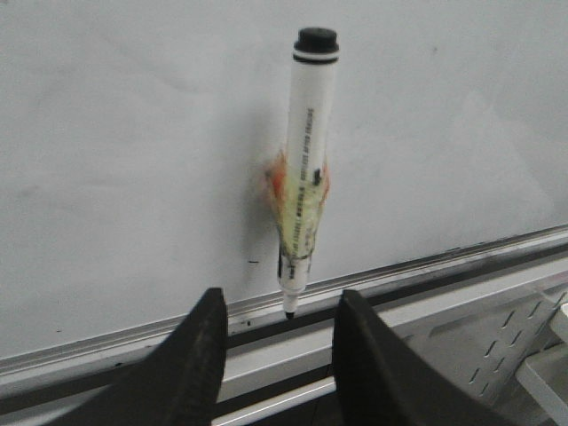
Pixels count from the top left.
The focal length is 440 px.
(1) Estimate the straight-line distance from the gripper tips to the taped white marker pen. In cm, please.
Solution: 6.6
